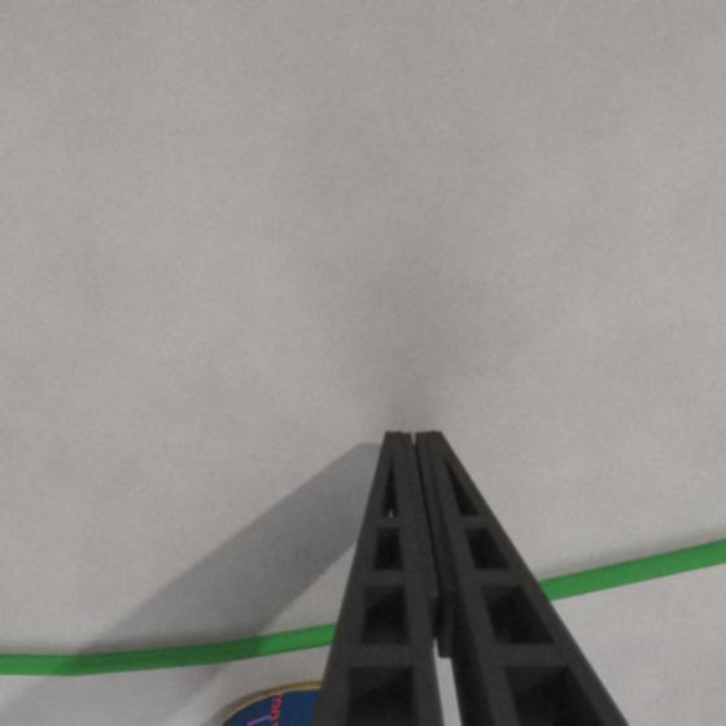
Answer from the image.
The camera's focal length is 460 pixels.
Question: Camera distance of point (564,536)? Round it. Answer in a sentence.
Answer: It's about 12 centimetres away.

Question: Camera distance of point (524,141)? Round it. Answer in a sentence.
Answer: It's about 8 centimetres away.

Question: Camera distance of point (345,187)? Round it. Answer in a sentence.
Answer: It's about 8 centimetres away.

Question: Camera distance of point (667,73)? Round it. Answer in a sentence.
Answer: It's about 8 centimetres away.

Question: Camera distance of point (70,709)? Round it. Answer in a sentence.
Answer: It's about 15 centimetres away.

Question: Camera distance of point (20,57)? Round it. Answer in a sentence.
Answer: It's about 8 centimetres away.

Question: I'd like the distance from the camera to point (694,237). Round it. Tell me briefly.
Answer: 9 centimetres from the camera.

